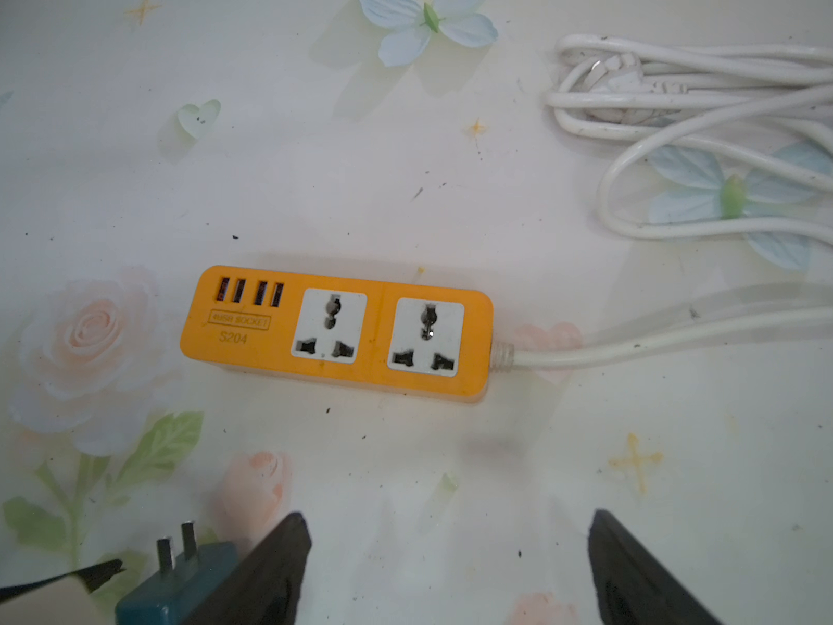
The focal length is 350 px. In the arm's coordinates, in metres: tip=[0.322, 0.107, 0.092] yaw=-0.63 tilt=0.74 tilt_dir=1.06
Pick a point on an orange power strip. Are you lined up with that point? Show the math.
Orange power strip: pixel (364, 333)
Going straight down, the gripper lands at: (466, 482)
Error right in the image ≈ -0.049 m
Error up in the image ≈ 0.066 m
Image right, in the arm's axes = (cos(yaw), sin(yaw)) = (cos(-0.63), sin(-0.63)) = (0.808, -0.589)
Image up, in the arm's axes = (-sin(yaw), cos(yaw)) = (0.589, 0.808)
Move = error right * image right + error up * image up = -0.049 * (0.808, -0.589) + 0.066 * (0.589, 0.808) = (-0.001, 0.082) m
Target = tip + move = (0.322, 0.107) + (-0.001, 0.082) = (0.321, 0.189) m
Length of the move = sqrt((-0.001)^2 + 0.082^2) = 0.082 m
Lined up (within 0.02 m)? 0.082 >= 0.02, so no
